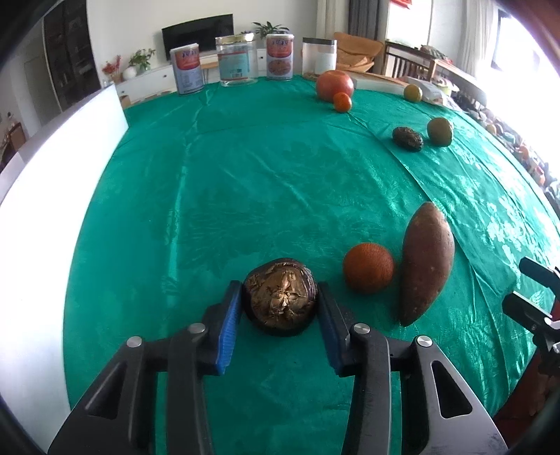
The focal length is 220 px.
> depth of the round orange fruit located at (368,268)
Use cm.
10.9 centimeters
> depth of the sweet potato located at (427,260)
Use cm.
10.4 centimeters
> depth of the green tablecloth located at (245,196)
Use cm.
17.8 centimeters
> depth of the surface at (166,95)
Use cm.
40.7 centimeters
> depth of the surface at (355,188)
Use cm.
18.4 centimeters
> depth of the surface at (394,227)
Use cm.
15.7 centimeters
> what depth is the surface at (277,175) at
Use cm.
19.4 centimeters
